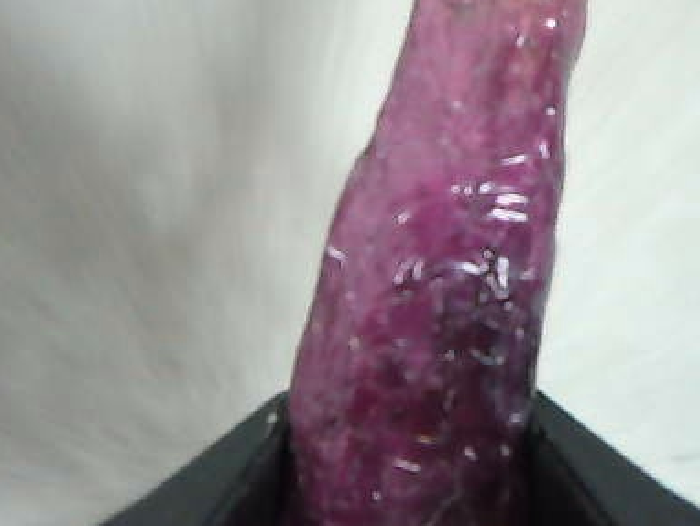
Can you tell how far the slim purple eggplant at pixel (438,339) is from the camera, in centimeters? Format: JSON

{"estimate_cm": 9.6}

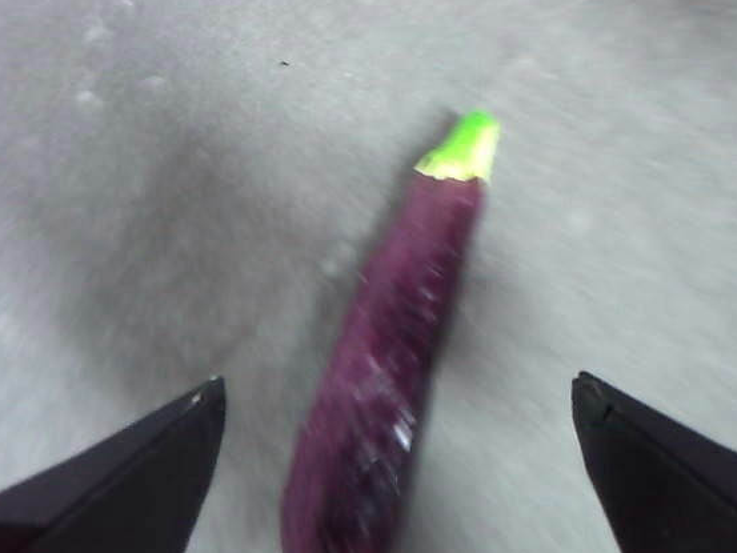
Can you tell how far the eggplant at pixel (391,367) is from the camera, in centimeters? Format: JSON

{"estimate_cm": 20.8}

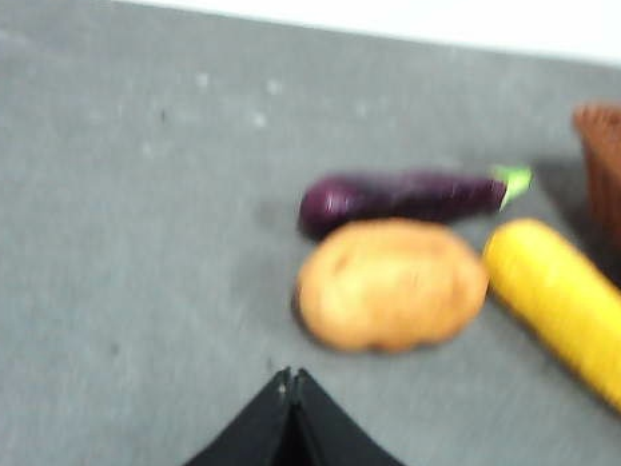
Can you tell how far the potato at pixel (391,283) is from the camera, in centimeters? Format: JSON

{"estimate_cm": 27.3}

